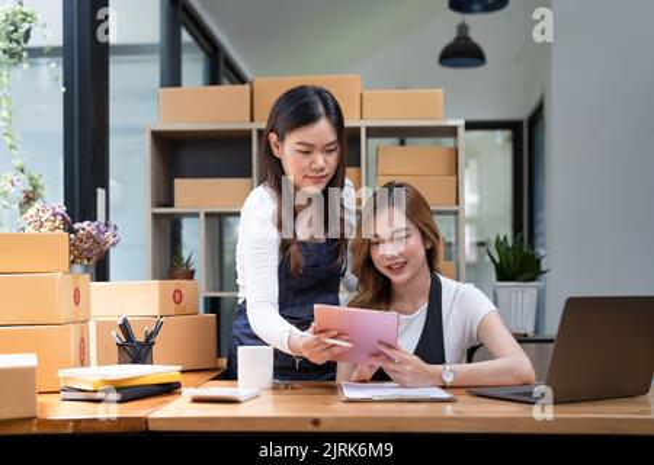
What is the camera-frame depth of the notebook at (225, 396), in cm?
173.4
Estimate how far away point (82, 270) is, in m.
2.37
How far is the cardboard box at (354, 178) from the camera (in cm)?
383.2
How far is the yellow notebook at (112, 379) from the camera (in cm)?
188.0
